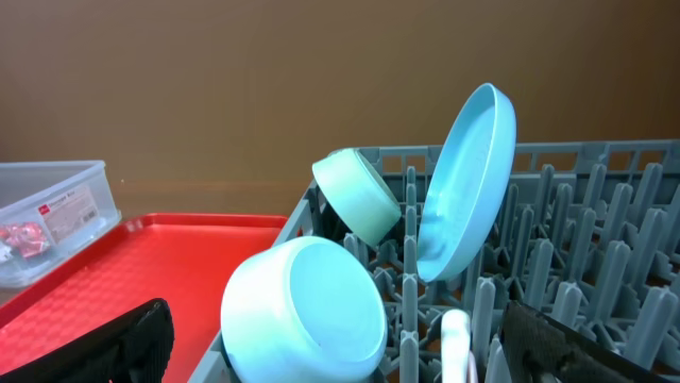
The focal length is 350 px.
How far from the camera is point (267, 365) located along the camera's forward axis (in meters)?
0.195

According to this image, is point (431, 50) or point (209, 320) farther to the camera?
point (431, 50)

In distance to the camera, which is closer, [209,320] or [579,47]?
[209,320]

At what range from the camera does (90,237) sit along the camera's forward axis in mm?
516

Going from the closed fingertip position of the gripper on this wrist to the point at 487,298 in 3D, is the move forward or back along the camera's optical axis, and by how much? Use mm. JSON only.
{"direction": "forward", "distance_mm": 144}

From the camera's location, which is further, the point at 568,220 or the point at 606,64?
the point at 606,64

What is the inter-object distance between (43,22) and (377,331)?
2.660 ft

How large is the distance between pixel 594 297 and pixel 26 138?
3.427ft

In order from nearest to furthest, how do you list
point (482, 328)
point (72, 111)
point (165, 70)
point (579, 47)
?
point (482, 328) → point (579, 47) → point (165, 70) → point (72, 111)

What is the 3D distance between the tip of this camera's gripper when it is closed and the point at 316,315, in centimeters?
11.9

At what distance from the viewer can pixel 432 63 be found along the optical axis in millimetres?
540

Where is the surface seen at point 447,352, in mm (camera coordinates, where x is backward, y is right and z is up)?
(-252, 82, -119)

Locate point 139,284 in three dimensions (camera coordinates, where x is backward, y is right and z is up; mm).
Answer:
(-417, -240, -114)

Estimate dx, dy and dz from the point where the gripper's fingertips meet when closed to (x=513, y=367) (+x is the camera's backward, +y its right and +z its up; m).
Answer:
(0.006, 0.046, -0.011)

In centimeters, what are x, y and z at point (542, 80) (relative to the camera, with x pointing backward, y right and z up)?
(-52.2, 31.4, 16.8)

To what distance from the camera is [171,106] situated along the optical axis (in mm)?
658

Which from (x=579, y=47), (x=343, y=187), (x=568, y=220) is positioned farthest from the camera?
(x=579, y=47)

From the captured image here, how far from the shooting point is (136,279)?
0.426m

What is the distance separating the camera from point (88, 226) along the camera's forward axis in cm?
51.4

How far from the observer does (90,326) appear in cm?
36.2

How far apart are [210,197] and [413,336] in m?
0.516

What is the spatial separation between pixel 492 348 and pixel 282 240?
18.5 cm

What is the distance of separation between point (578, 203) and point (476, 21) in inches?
11.60

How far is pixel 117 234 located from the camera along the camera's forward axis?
1.700ft

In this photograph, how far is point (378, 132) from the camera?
0.602 meters

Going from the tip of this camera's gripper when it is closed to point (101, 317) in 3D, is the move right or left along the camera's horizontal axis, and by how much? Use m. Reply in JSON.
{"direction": "left", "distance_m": 0.256}

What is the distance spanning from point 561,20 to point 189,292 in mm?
613
